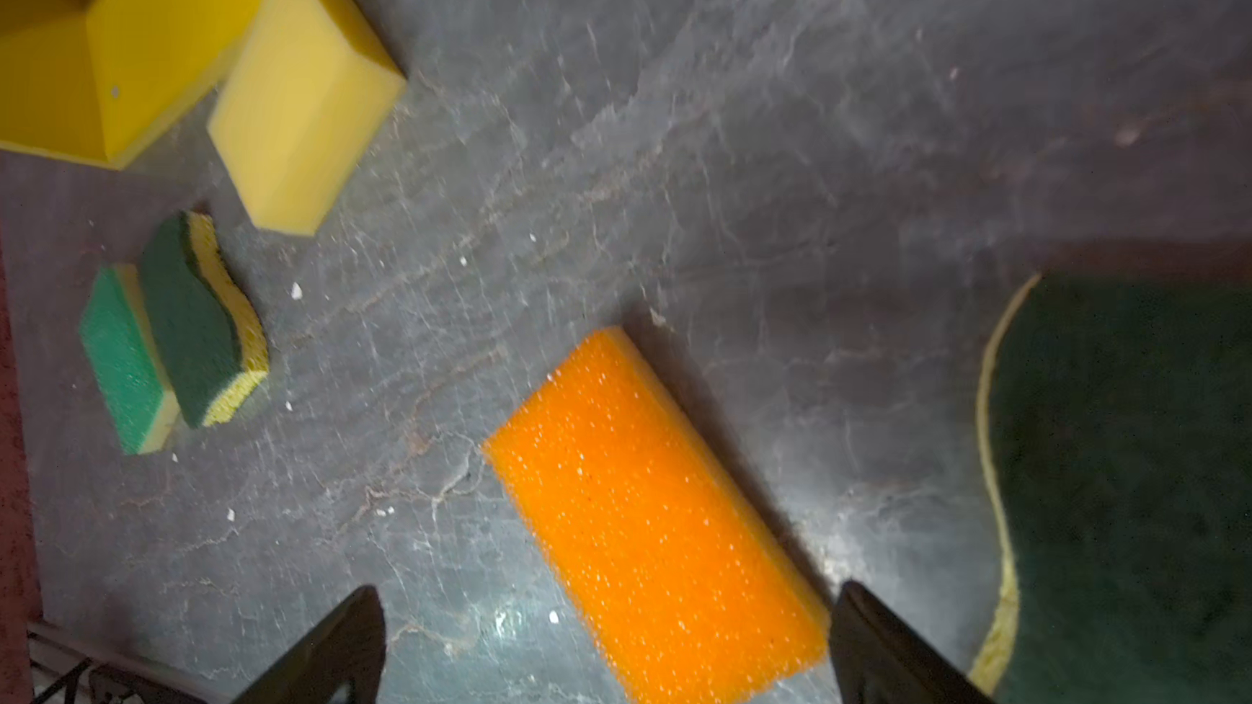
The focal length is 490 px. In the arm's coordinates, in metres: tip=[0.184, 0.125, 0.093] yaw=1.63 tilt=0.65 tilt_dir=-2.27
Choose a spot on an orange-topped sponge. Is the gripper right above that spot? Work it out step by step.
Orange-topped sponge: at (693, 599)
Going straight down, the gripper lands at: (702, 514)
Error right in the picture: about -0.003 m
Error up in the picture: about -0.026 m
Picture right, in the arm's axes = (cos(yaw), sin(yaw)) = (cos(1.63), sin(1.63)) = (-0.059, 0.998)
Picture up, in the arm's axes = (-sin(yaw), cos(yaw)) = (-0.998, -0.059)
Move = error right * picture right + error up * picture up = -0.003 * (-0.059, 0.998) + (-0.026) * (-0.998, -0.059) = (0.026, -0.001) m
Goal = tip + move = (0.184, 0.125) + (0.026, -0.001) = (0.210, 0.124) m
Distance to move = sqrt(0.026^2 + (-0.001)^2) = 0.026 m
Lined up (within 0.02 m)? 0.026 >= 0.02, so no
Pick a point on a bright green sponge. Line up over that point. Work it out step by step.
Bright green sponge: at (117, 338)
Going straight down, the gripper lands at: (702, 514)
Error right in the picture: about -0.421 m
Error up in the picture: about 0.044 m
Picture right, in the arm's axes = (cos(yaw), sin(yaw)) = (cos(1.63), sin(1.63)) = (-0.059, 0.998)
Picture up, in the arm's axes = (-sin(yaw), cos(yaw)) = (-0.998, -0.059)
Move = error right * picture right + error up * picture up = -0.421 * (-0.059, 0.998) + 0.044 * (-0.998, -0.059) = (-0.019, -0.423) m
Goal = tip + move = (0.184, 0.125) + (-0.019, -0.423) = (0.165, -0.298) m
Distance to move = sqrt((-0.019)^2 + (-0.423)^2) = 0.423 m
Lined up to begin with (within 0.02 m)? 0.423 >= 0.02, so no
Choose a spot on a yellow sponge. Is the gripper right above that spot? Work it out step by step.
Yellow sponge: at (314, 86)
Going straight down, the gripper lands at: (702, 514)
Error right in the picture: about -0.169 m
Error up in the picture: about 0.151 m
Picture right, in the arm's axes = (cos(yaw), sin(yaw)) = (cos(1.63), sin(1.63)) = (-0.059, 0.998)
Picture up, in the arm's axes = (-sin(yaw), cos(yaw)) = (-0.998, -0.059)
Move = error right * picture right + error up * picture up = -0.169 * (-0.059, 0.998) + 0.151 * (-0.998, -0.059) = (-0.141, -0.178) m
Goal = tip + move = (0.184, 0.125) + (-0.141, -0.178) = (0.043, -0.053) m
Distance to move = sqrt((-0.141)^2 + (-0.178)^2) = 0.227 m
Lined up (within 0.02 m)? 0.227 >= 0.02, so no
